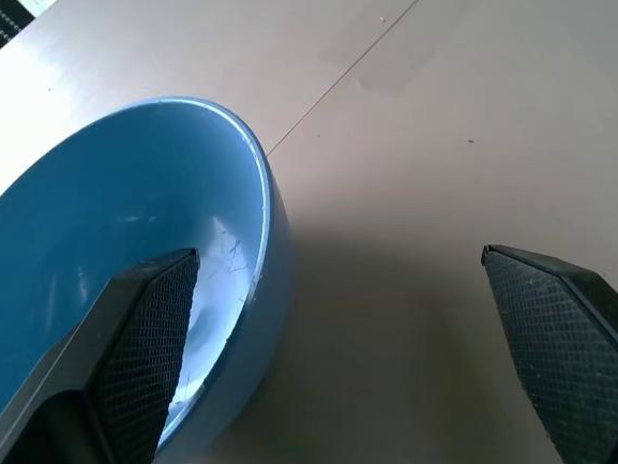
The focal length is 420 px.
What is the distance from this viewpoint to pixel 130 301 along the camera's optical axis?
0.070m

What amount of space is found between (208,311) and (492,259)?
0.106 meters

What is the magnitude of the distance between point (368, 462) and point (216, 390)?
0.173 ft

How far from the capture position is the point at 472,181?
0.517 ft

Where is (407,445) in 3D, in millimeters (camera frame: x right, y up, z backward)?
(27, -58, -115)

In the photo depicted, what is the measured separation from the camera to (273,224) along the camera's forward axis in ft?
0.352

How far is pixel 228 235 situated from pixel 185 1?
0.879 ft

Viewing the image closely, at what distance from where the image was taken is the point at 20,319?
0.171 m

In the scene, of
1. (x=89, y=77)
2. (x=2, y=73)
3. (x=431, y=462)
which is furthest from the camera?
(x=2, y=73)

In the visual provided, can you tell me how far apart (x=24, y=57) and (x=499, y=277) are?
0.504 metres

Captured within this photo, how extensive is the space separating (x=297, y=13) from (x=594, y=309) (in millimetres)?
251

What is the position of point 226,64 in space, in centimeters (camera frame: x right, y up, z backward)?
(-5.2, 10.6, -26.6)

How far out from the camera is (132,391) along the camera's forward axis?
67 millimetres

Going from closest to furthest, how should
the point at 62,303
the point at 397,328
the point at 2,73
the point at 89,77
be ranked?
the point at 397,328 → the point at 62,303 → the point at 89,77 → the point at 2,73

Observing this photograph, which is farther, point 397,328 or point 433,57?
point 433,57

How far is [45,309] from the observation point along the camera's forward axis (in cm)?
17.8

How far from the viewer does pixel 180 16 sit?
330mm

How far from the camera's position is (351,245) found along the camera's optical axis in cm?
16.3

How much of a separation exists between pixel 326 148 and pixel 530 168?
8.7 centimetres

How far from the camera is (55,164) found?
172 millimetres

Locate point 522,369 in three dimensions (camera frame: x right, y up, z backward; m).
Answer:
(0.044, -0.028, -0.088)

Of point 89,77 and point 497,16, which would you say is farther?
point 89,77
